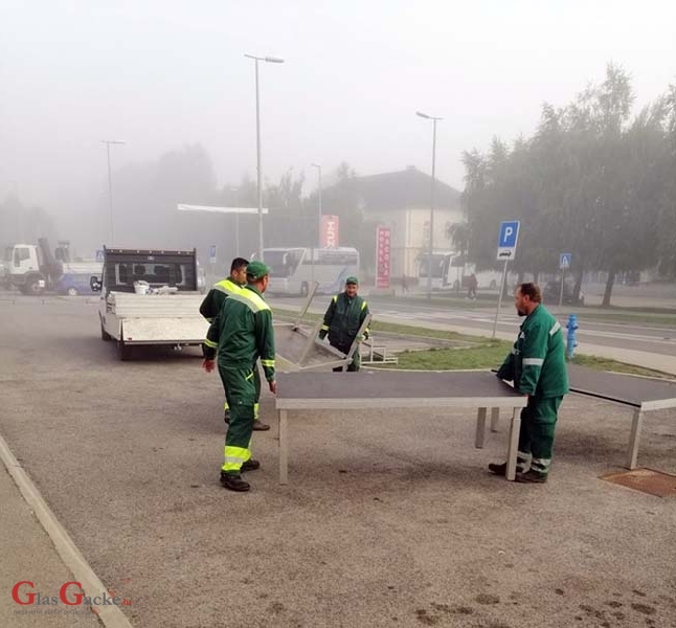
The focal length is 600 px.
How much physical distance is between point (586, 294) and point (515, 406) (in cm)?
4500

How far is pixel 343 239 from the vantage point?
59531mm

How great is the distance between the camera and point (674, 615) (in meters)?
3.13

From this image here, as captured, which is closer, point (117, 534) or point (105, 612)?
point (105, 612)

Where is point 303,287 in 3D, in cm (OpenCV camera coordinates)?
(-222, -174, 3903)

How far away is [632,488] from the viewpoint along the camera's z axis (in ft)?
16.2

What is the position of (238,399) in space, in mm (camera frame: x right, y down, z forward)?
(-791, 675, 4742)

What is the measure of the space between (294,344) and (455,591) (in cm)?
543

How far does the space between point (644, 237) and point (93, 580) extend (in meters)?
30.7

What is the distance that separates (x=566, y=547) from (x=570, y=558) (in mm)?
138

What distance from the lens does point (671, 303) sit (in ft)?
119

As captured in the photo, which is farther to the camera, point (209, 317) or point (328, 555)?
point (209, 317)

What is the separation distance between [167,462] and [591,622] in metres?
3.66

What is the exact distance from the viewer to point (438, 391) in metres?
5.14

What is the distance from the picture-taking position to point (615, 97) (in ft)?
105

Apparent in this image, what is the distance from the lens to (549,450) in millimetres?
5035

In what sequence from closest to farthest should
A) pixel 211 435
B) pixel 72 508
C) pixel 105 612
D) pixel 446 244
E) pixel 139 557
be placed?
pixel 105 612 → pixel 139 557 → pixel 72 508 → pixel 211 435 → pixel 446 244

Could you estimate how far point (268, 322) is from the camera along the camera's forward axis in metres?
4.87

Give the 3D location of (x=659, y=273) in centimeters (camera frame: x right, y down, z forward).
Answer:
(1563, -196, 2909)

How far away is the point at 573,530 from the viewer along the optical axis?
13.5ft

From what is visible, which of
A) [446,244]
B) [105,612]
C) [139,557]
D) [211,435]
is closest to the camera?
[105,612]

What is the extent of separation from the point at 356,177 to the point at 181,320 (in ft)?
177

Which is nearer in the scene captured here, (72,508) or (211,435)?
(72,508)
